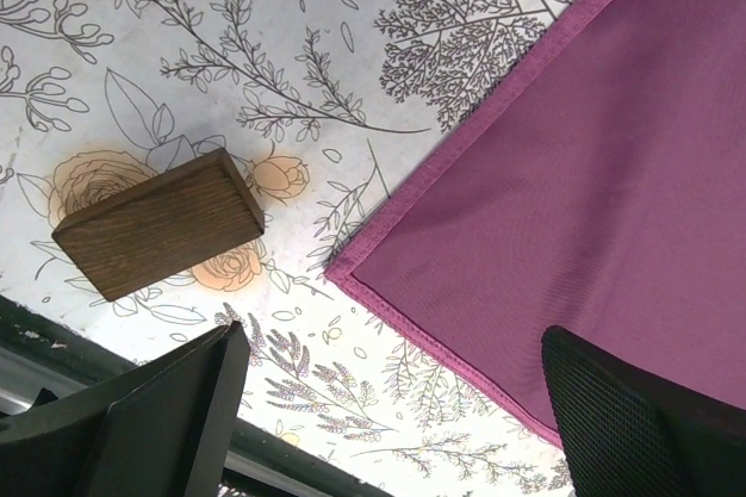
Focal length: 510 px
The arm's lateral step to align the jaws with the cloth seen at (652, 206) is 11.2 centimeters to the right.
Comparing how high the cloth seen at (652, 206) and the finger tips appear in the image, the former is higher.
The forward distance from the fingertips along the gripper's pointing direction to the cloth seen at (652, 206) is 7.7 centimeters.
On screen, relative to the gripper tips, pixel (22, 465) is lower.
